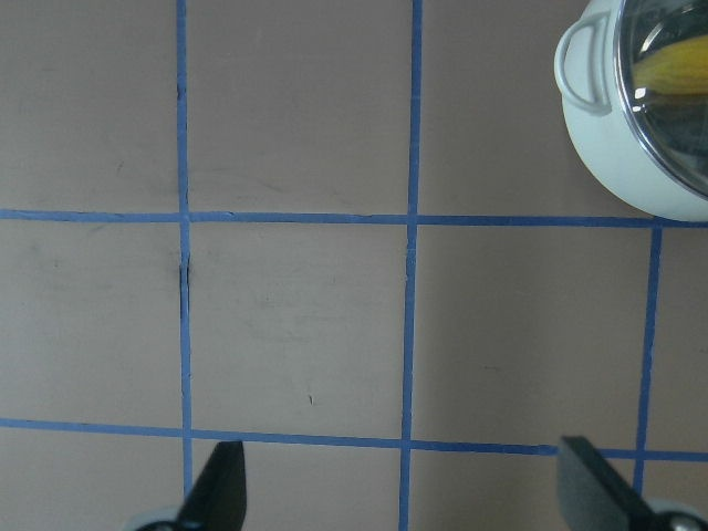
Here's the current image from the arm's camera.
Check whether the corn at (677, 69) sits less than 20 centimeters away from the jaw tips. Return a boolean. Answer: False
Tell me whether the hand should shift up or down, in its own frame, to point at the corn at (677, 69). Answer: Up
